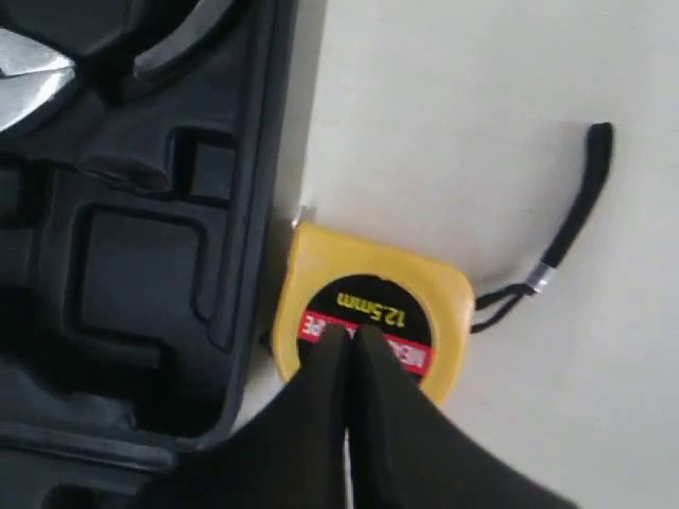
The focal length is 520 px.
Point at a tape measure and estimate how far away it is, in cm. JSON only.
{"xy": [350, 281], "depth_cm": 15.2}
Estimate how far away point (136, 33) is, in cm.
13.8
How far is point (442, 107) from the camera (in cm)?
16.6
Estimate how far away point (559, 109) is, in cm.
16.6
